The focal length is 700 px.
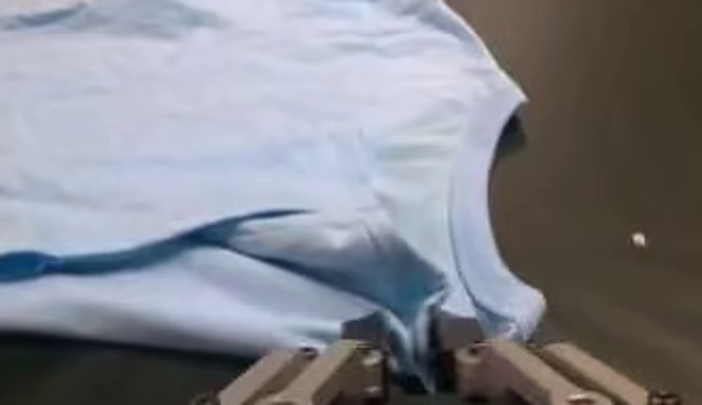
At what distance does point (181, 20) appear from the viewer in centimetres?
45.8

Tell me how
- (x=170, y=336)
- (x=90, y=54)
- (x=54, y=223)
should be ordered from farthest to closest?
(x=90, y=54) > (x=54, y=223) > (x=170, y=336)

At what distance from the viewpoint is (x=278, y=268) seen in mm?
270

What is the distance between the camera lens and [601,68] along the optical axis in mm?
396

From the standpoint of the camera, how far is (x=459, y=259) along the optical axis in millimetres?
273

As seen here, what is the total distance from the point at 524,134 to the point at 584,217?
0.07 meters

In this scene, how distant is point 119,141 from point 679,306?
26.7 cm

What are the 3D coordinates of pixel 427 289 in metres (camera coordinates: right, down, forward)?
(0.028, 0.032, 0.259)

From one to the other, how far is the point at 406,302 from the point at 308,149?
0.348 feet

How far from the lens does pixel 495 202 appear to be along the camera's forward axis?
0.31m

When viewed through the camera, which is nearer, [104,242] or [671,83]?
[104,242]

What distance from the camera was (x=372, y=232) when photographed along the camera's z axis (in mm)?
261

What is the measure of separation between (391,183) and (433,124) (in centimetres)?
5.4

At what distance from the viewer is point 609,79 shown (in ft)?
1.26

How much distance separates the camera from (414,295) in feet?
0.85

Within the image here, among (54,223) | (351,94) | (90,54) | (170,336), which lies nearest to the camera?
(170,336)

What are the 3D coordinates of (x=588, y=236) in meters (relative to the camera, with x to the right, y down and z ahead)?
(0.098, 0.014, 0.286)

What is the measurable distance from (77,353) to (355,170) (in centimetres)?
13.7

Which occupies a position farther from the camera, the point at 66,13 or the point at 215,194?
the point at 66,13

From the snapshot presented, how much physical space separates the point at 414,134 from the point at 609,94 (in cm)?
11.7

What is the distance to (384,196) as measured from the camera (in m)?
0.30

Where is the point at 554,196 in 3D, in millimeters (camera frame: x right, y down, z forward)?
(91, -3, 308)

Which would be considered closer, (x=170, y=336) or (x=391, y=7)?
(x=170, y=336)
